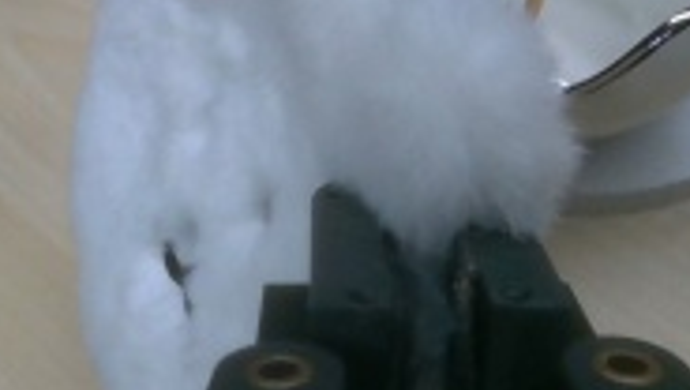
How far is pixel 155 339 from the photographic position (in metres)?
0.160

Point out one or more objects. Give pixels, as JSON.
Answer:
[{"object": "plush toy", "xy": [290, 88]}]

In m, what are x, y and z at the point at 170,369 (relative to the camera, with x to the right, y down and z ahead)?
(-0.034, 0.034, 0.157)

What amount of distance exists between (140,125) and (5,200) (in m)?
0.168

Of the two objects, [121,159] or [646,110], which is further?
[646,110]

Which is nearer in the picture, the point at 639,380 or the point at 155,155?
the point at 639,380

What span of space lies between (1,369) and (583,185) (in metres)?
0.205

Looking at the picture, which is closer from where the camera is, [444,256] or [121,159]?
[444,256]

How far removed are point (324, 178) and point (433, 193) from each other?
0.022m

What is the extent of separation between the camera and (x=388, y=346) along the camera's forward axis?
8.1cm

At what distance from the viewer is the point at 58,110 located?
0.324m

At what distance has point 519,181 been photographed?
0.326 feet

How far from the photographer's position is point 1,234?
0.301 m

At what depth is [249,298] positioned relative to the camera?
5.54 inches

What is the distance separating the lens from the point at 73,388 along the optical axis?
0.270 m

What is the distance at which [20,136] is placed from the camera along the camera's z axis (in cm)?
32.0

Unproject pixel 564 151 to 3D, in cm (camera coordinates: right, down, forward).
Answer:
(2.8, -0.5, 10.3)

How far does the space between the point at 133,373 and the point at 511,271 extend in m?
0.100
